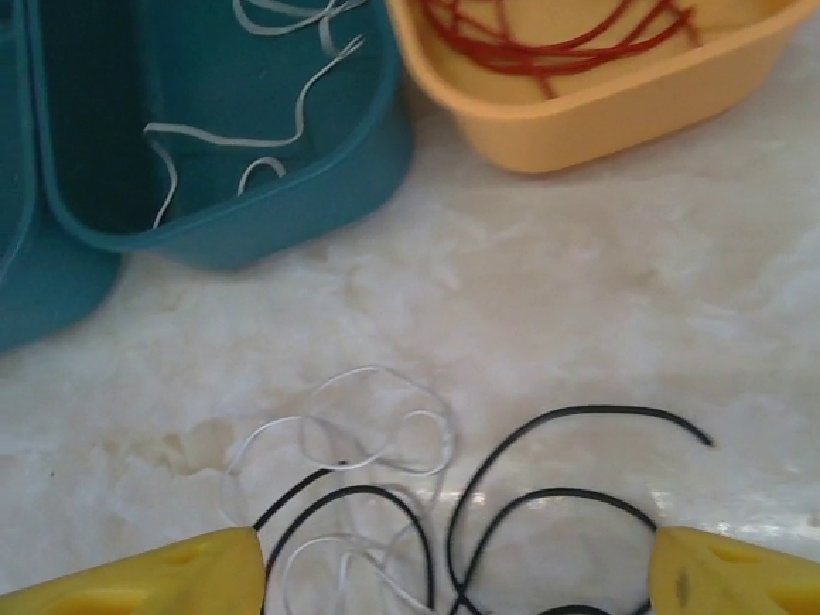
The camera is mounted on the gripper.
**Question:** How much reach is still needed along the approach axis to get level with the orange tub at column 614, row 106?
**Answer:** 14.7cm

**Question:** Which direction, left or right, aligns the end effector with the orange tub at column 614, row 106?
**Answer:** right

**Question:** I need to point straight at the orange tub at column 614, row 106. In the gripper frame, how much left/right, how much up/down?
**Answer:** right: 5.8cm, up: 6.3cm

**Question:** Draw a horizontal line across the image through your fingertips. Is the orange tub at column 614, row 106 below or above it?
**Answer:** above

